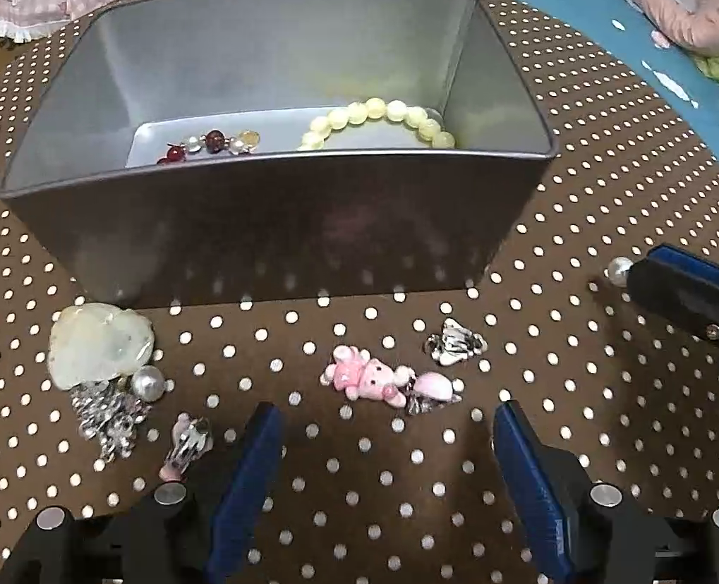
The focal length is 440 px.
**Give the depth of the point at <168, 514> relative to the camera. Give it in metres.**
approx. 0.067 m

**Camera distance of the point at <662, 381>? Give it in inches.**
approx. 5.5 in

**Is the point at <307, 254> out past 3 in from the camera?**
yes

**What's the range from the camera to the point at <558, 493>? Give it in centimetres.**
approx. 7.4 cm

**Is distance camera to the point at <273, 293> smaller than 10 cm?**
no

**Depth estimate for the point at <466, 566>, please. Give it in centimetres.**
approx. 11.2 cm

